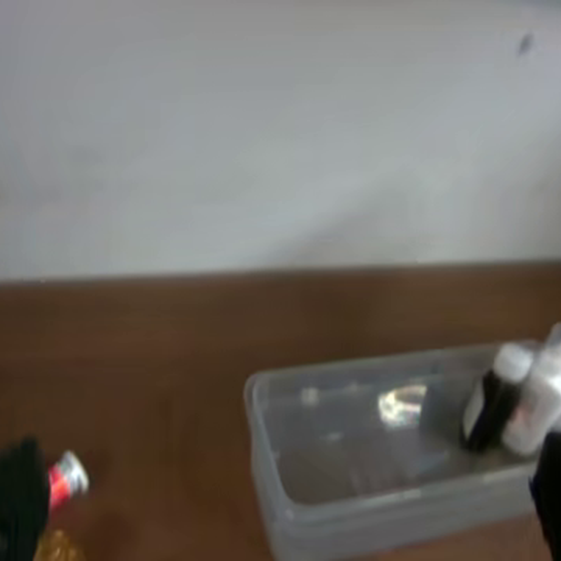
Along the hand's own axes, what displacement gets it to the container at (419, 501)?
3.5 in right, 9.0 in down, 7.3 in forward.

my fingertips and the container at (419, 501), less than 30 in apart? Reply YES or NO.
YES.

